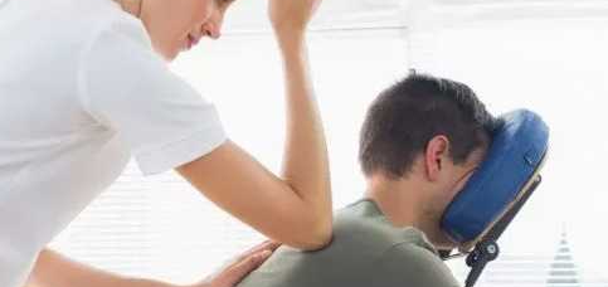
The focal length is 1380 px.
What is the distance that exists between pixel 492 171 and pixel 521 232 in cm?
265

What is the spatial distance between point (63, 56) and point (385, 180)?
622mm

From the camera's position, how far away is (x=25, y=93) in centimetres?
147

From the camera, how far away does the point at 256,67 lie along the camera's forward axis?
4680 millimetres

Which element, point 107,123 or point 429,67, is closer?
point 107,123

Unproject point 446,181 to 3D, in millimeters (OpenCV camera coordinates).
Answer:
(199, 54, 1926)

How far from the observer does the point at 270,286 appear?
1764 millimetres

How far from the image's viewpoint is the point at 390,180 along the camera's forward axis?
1.96 m

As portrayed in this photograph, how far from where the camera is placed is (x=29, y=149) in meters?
1.48

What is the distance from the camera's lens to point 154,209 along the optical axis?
470cm

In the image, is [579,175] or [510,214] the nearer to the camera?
[510,214]

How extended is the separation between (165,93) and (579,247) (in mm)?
3107

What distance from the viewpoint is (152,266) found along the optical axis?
4.66m

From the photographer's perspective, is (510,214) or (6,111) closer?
(6,111)

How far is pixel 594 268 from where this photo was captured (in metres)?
4.39

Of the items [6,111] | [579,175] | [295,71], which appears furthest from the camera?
[579,175]

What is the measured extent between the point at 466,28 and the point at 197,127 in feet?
9.84

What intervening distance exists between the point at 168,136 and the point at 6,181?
7.0 inches

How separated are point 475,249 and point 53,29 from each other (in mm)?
704

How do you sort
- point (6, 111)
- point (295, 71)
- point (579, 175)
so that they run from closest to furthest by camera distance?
point (6, 111) → point (295, 71) → point (579, 175)

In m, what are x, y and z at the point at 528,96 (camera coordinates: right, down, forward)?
(0.72, -0.15, 4.43)

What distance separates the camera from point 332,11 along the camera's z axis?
14.7ft

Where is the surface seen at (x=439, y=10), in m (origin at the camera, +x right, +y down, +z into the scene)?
(0.43, -0.42, 4.41)
